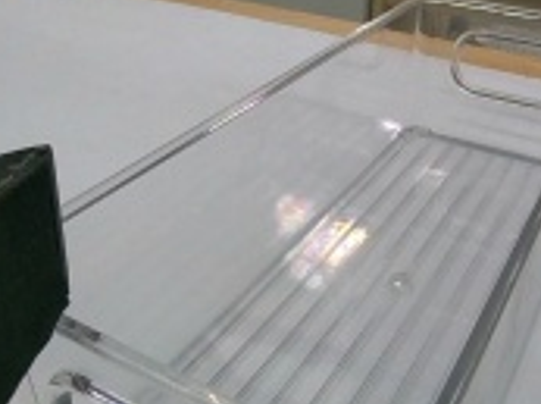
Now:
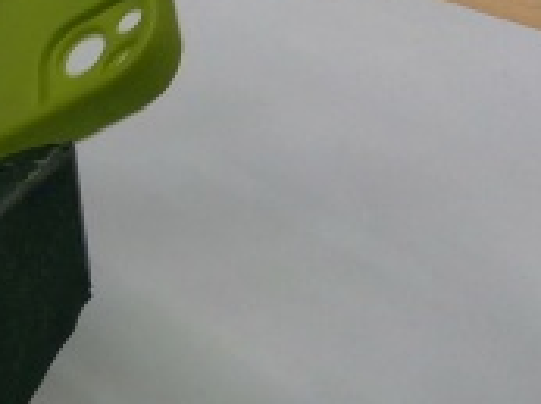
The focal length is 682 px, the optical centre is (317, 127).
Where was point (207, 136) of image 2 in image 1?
out of view
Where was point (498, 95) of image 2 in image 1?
[203, 55]
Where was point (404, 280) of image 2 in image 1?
[59, 151]
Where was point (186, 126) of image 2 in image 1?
out of view
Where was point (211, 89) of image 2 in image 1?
out of view
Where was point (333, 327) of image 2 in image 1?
out of view
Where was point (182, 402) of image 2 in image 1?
out of view
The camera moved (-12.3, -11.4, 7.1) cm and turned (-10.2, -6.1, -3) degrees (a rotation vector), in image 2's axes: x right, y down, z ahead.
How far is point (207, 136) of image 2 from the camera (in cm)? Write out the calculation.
Same point in image 1: out of view, so can't triangulate
Estimated depth ≈ 34.1 cm
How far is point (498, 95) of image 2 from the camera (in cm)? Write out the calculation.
Same point in image 1: (203, 55)
Lens distortion: small
With the camera's turn undone = (203, 55) rotated by (10.2, 6.1, 3) degrees = (281, -74)
Parallax in x = 281 - 498 = -217 px
Pixels from centre = 281 - 317 = -36 px
Depth = (focal length * move right - pixels from centre * move ahead) / parallax = (682 * (-12.3) - (-36) * 7.1) / (-217) = (-8388.6 - (-255.6)) / (-217) = -8133 / (-217) = 37.5 cm
